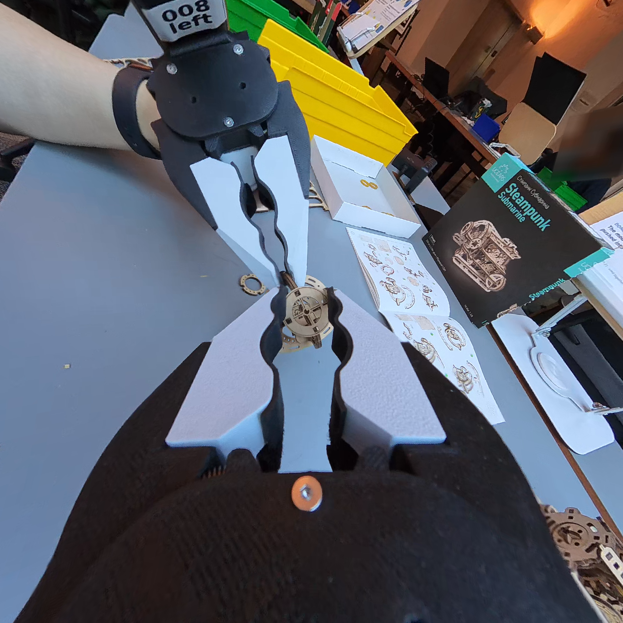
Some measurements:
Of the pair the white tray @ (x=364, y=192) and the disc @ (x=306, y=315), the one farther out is the white tray.
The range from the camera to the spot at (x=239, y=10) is 538 millimetres.
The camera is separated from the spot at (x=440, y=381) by 78 millimetres.
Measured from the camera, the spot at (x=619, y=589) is 172 millimetres away.
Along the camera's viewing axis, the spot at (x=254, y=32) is 576 millimetres out.
